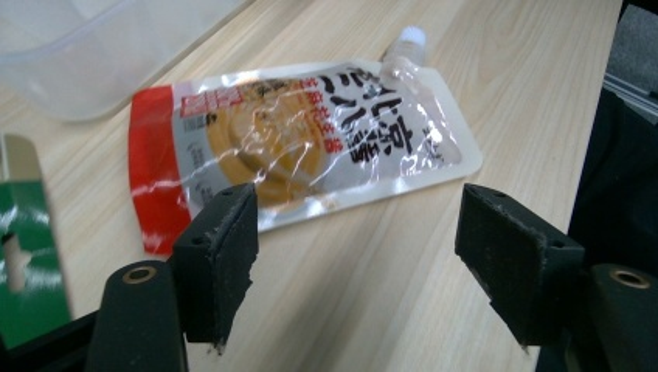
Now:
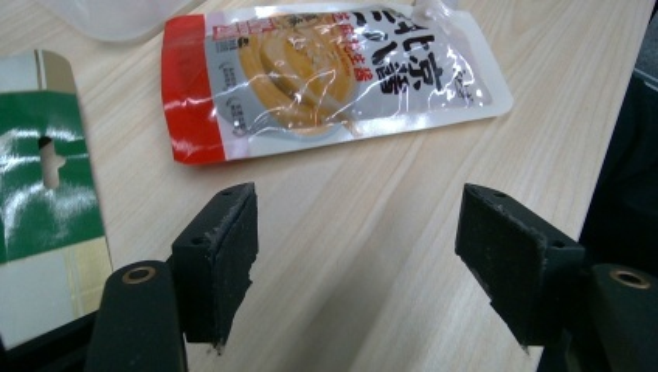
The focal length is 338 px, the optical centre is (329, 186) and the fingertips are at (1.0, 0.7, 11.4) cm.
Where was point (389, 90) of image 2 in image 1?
[360, 159]
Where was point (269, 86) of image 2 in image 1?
[238, 164]
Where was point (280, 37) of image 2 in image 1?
[248, 111]
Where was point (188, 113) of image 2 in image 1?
[156, 200]
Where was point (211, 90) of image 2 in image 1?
[180, 174]
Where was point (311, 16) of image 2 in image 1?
[279, 84]
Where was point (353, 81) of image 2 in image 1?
[323, 153]
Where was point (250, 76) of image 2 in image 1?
[218, 154]
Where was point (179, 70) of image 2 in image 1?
[146, 152]
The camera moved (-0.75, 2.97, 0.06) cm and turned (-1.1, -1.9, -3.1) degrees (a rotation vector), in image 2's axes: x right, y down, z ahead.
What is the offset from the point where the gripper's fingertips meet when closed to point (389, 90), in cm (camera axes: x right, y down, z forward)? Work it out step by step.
In image 1: (360, 159)
Lens distortion: small
Corrected for the turn = (360, 159) rotated by (1.1, 1.9, 3.1) degrees = (373, 154)
Shift in y = 154 - 90 = 64 px
Pixels from centre = 154 - 186 = -32 px
Depth = (focal length · move down - pixels from centre · move ahead) / shift = (338 · 2.97 - (-32) · 0.06) / 64 = (1003.86 - (-1.92)) / 64 = 1005.78 / 64 = 15.7 cm
Right of the camera = (x - centre x) · depth / focal length = (389 - 329) · 15.7 / 338 = 2.8 cm
Down from the camera = (y - centre y) · depth / focal length = (90 - 186) · 15.7 / 338 = -4.5 cm
From the fingertips = (right, down, depth) - fingertips = (2.8, -4.5, 15.7) - (1.0, 0.7, 11.4) = (1.8, -5.2, 4.3) cm
Between the fingers? no
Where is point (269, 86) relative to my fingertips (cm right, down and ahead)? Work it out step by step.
In image 1: (238, 164)
Lens distortion: small
Corrected for the turn = (238, 164) rotated by (1.1, 1.9, 3.1) degrees = (251, 153)
Shift in y = 153 - 86 = 67 px
Pixels from centre = 153 - 186 = -33 px
Depth = (focal length · move down - pixels from centre · move ahead) / shift = (338 · 2.97 - (-33) · 0.06) / 67 = (1003.86 - (-1.98)) / 67 = 1005.84 / 67 = 15.0 cm
Right of the camera = (x - centre x) · depth / focal length = (269 - 329) · 15.0 / 338 = -2.7 cm
Down from the camera = (y - centre y) · depth / focal length = (86 - 186) · 15.0 / 338 = -4.4 cm
From the fingertips = (right, down, depth) - fingertips = (-2.7, -4.4, 15.0) - (1.0, 0.7, 11.4) = (-3.7, -5.1, 3.6) cm
Between the fingers? no
